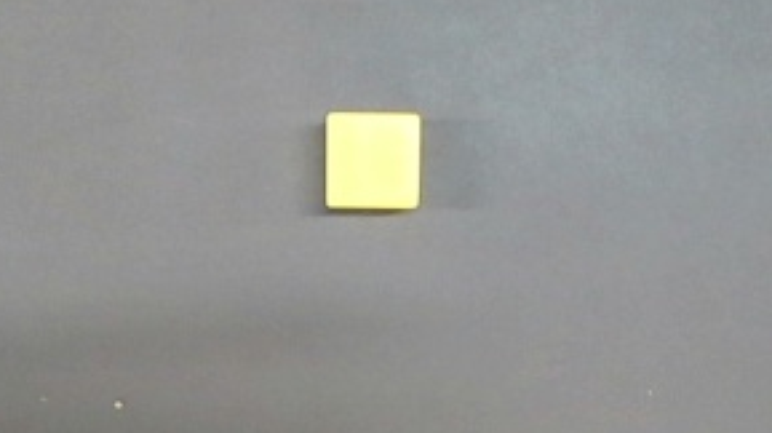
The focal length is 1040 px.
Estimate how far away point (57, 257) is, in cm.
60.7
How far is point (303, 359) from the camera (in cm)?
61.0
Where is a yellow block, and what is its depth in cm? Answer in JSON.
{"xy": [367, 142], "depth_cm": 54.9}
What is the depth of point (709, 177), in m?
0.588
